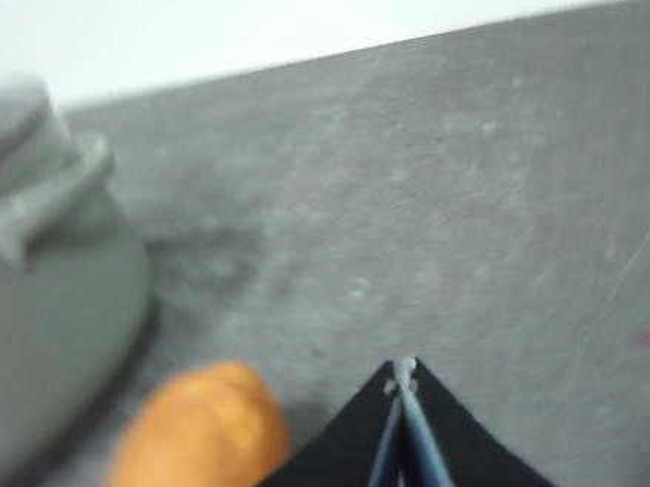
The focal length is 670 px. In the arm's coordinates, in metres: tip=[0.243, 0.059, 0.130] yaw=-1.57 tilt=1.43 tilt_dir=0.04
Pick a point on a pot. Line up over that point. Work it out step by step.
Pot: pixel (6, 324)
Where the gripper would land: below the picture
Offset right in the picture ≈ -0.189 m
Offset up in the picture ≈ 0.134 m
Picture right, in the arm's axes = (cos(yaw), sin(yaw)) = (cos(-1.57), sin(-1.57)) = (0.001, -1.000)
Picture up, in the arm's axes = (-sin(yaw), cos(yaw)) = (1.000, 0.001)
Move = offset right · picture right + offset up · picture up = -0.189 · (0.001, -1.000) + 0.134 · (1.000, 0.001) = (0.134, 0.189) m
Goal = tip + move = (0.243, 0.059) + (0.134, 0.189) = (0.377, 0.248) m
Distance to move = √(0.134² + 0.189²) = 0.232 m
Lined up to begin with (within 0.02 m)? 0.232 ≥ 0.02, so no
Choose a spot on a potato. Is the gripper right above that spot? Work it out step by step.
Potato: pixel (200, 438)
Where the gripper would land: below the picture
Offset right in the picture ≈ -0.086 m
Offset up in the picture ≈ 0.061 m
Picture right, in the arm's axes = (cos(yaw), sin(yaw)) = (cos(-1.57), sin(-1.57)) = (0.001, -1.000)
Picture up, in the arm's axes = (-sin(yaw), cos(yaw)) = (1.000, 0.001)
Move = offset right · picture right + offset up · picture up = -0.086 · (0.001, -1.000) + 0.061 · (1.000, 0.001) = (0.061, 0.086) m
Goal = tip + move = (0.243, 0.059) + (0.061, 0.086) = (0.304, 0.145) m
Distance to move = √(0.061² + 0.086²) = 0.105 m
Lined up (within 0.02 m)? 0.105 ≥ 0.02, so no
